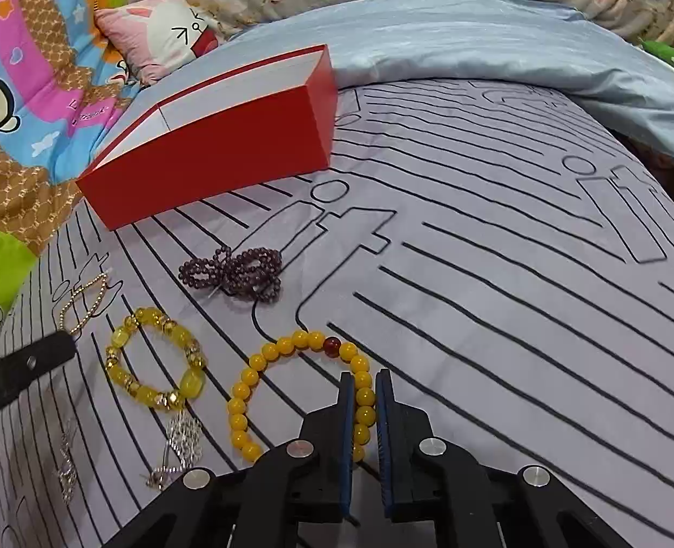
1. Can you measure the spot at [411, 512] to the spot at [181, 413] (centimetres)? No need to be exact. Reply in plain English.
The distance separating the spot at [411, 512] and the spot at [181, 413] is roughly 12 centimetres.
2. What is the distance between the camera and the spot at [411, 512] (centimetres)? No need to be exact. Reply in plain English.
The spot at [411, 512] lies at roughly 6 centimetres from the camera.
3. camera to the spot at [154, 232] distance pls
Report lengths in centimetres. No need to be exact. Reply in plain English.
The range from the camera to the spot at [154, 232] is 24 centimetres.
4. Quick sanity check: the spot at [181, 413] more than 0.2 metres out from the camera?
no
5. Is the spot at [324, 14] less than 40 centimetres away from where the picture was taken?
no
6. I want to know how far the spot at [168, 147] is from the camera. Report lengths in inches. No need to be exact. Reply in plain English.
The camera is separated from the spot at [168, 147] by 8 inches.
